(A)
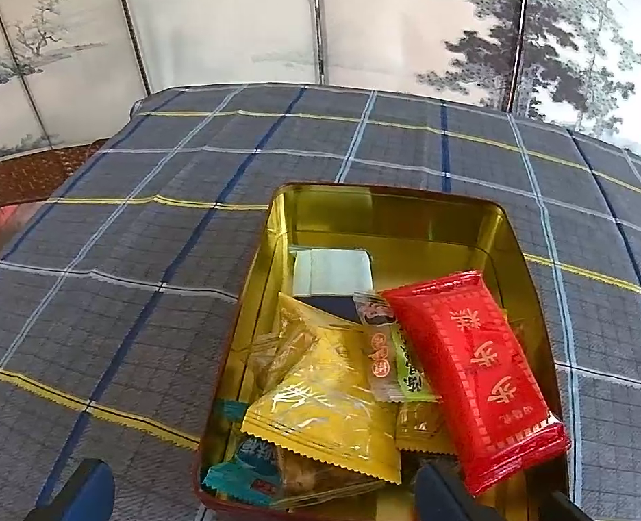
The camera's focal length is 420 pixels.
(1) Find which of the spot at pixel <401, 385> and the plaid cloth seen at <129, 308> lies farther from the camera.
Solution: plaid cloth seen at <129, 308>
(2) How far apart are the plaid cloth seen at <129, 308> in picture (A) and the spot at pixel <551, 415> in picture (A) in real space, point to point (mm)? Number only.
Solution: 283
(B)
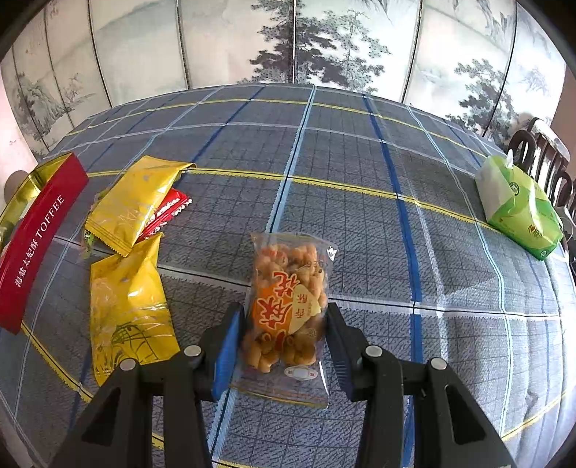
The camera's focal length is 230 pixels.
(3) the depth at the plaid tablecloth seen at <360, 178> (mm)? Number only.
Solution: 202
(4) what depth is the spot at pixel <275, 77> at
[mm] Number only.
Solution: 759
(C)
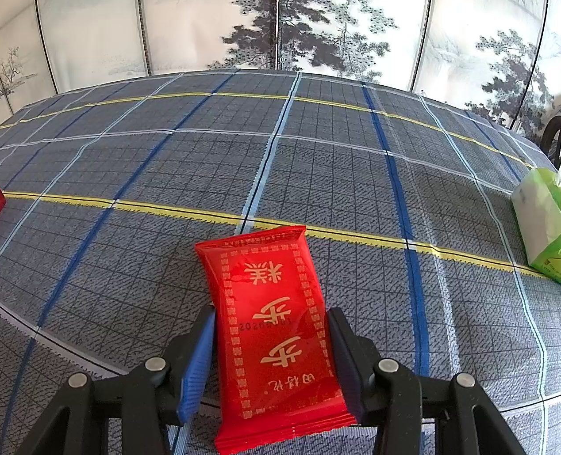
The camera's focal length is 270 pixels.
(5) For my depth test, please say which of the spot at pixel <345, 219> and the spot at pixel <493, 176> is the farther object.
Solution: spot at pixel <493, 176>
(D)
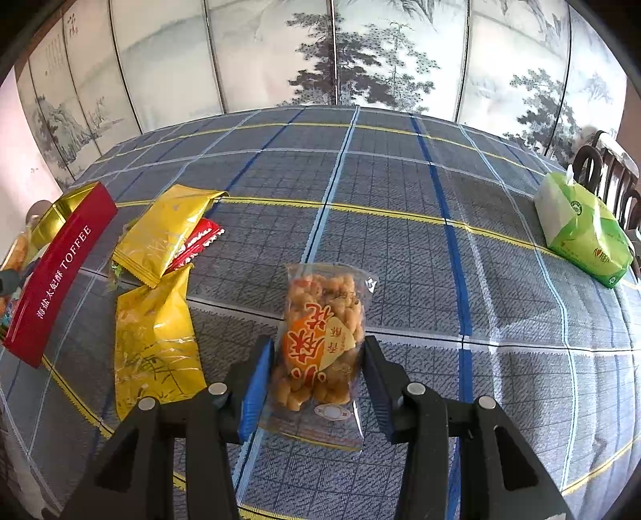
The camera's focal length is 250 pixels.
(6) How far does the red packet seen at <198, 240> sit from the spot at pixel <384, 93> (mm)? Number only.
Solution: 895
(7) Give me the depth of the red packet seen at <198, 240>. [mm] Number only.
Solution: 170
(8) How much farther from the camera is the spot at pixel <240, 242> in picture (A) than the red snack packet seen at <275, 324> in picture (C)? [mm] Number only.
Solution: 234
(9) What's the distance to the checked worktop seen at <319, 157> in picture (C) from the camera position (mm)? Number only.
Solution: 220
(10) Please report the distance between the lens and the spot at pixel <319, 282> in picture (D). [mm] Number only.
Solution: 123
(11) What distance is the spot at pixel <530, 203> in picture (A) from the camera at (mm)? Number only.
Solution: 396
